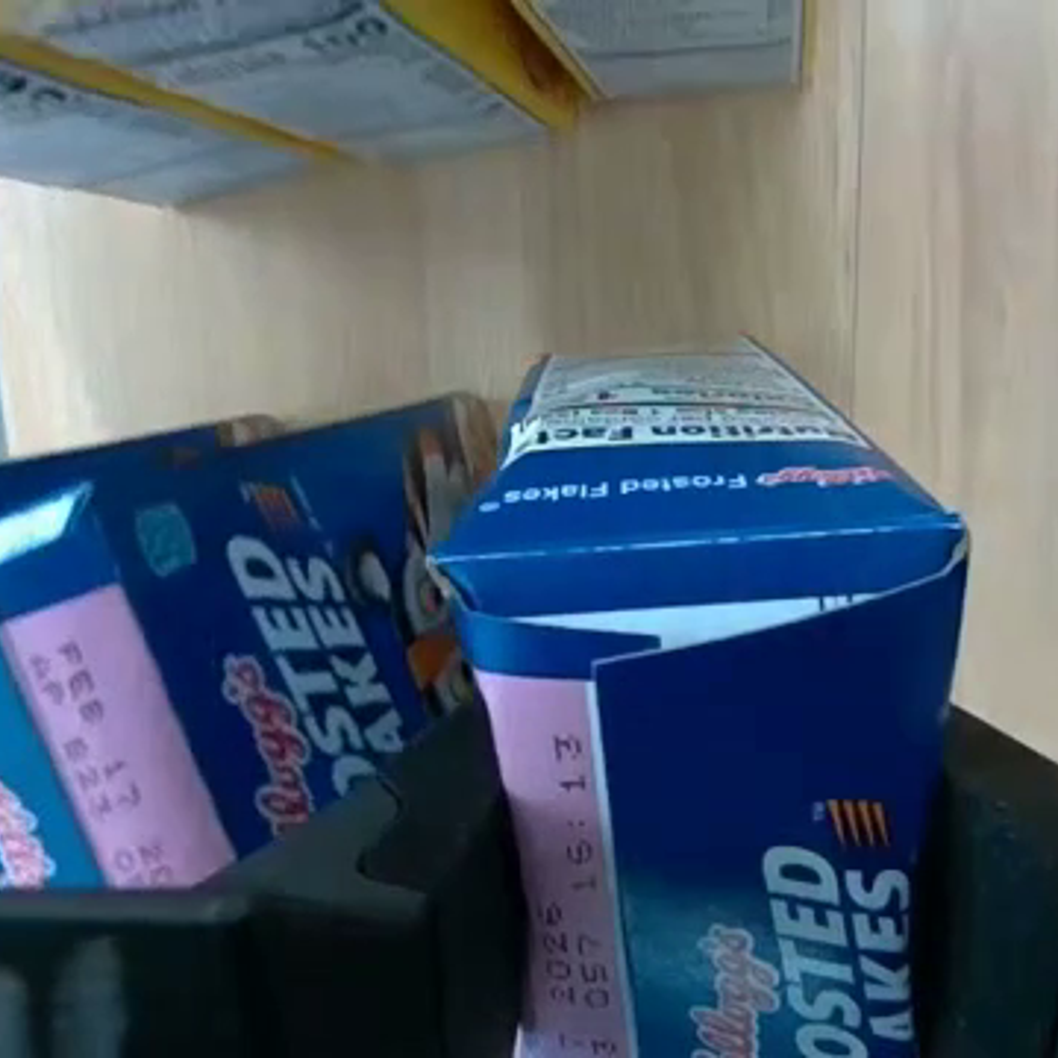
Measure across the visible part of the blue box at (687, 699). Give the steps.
Actual size: about 3.4 cm
Endpoints: (486, 699), (944, 699)
Apparent size = 944 - 486 = 458 px
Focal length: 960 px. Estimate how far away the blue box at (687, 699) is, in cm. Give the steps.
Distance = focal length * actual size / apparent size = 960 * 3.4 / 458 = 7.1 cm
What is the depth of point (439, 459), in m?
0.168
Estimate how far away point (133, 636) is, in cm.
8.8
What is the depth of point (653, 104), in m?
0.184
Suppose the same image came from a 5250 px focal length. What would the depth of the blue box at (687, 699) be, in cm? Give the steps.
Distance = focal length * actual size / apparent size = 5250 * 3.4 / 458 = 39.0 cm
